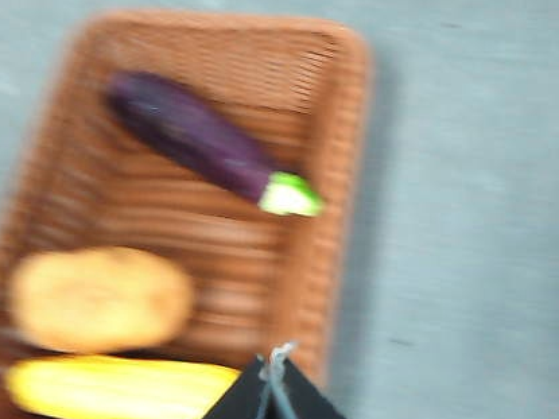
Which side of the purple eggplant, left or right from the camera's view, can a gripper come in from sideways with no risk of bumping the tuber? right
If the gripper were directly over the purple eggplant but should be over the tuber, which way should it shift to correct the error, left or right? left
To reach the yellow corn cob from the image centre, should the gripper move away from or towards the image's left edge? towards
